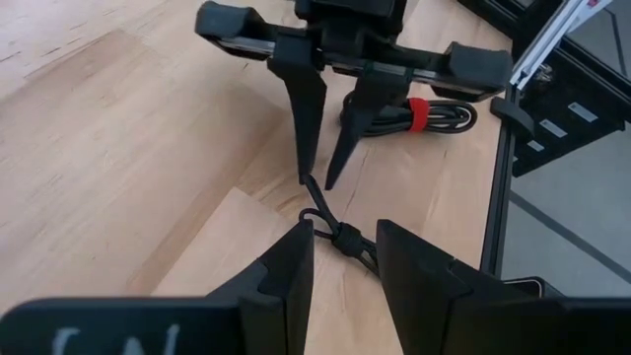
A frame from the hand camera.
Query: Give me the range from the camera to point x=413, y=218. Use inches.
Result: about 10.0 inches
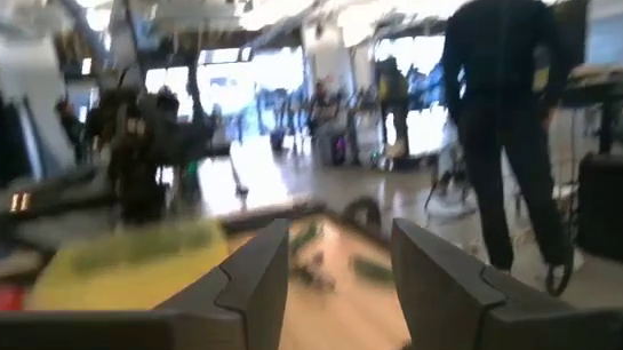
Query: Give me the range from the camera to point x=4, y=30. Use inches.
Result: about 170.8 inches
